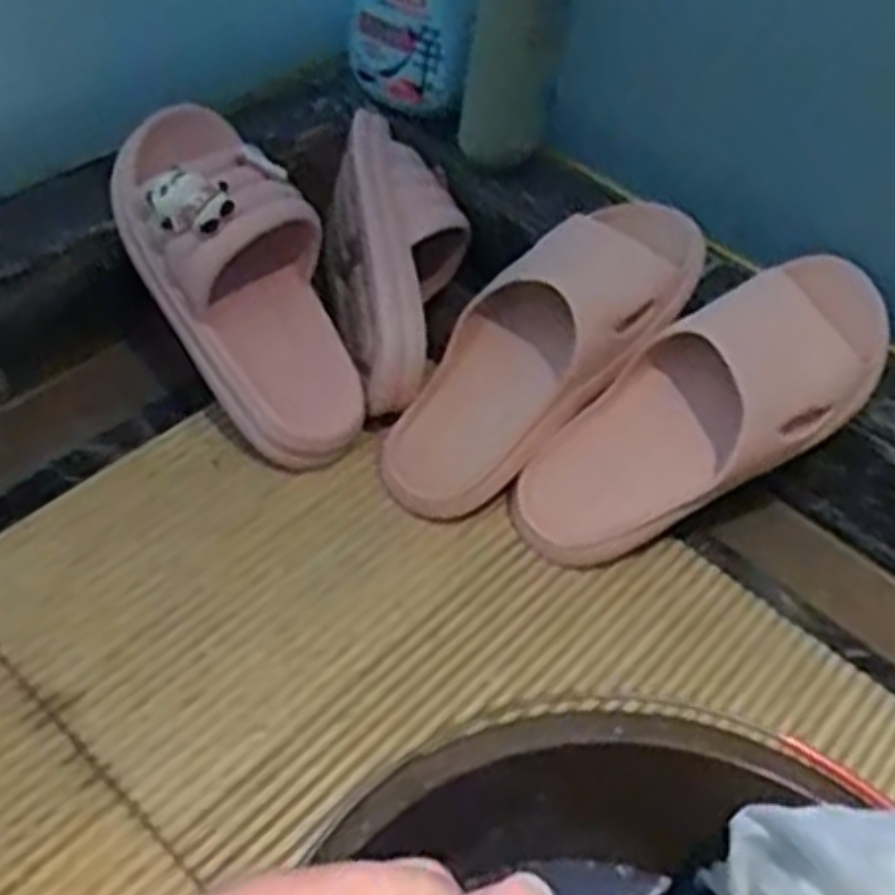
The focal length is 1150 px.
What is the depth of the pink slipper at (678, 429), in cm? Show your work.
Edge pixels: (512, 519), (885, 300)
Real size across the view ≈ 26.3 cm
Size in pixels = √((885 - 512)² + (519 - 300)²) = 433 px
Distance = focal length × real size / size in pixels = 1150 × 26.3 / 433 = 69.8 cm
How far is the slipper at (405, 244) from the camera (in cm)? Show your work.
Edge pixels: (358, 109), (379, 417)
Real size across the view ≈ 21.5 cm
Size in pixels = √((379 - 358)² + (417 - 109)²) = 309 px
Distance = focal length × real size / size in pixels = 1150 × 21.5 / 309 = 80.0 cm
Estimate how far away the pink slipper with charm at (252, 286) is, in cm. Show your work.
Edge pixels: (149, 116), (352, 443)
Real size across the view ≈ 24.3 cm
Size in pixels = √((352 - 149)² + (443 - 116)²) = 385 px
Distance = focal length × real size / size in pixels = 1150 × 24.3 / 385 = 72.6 cm
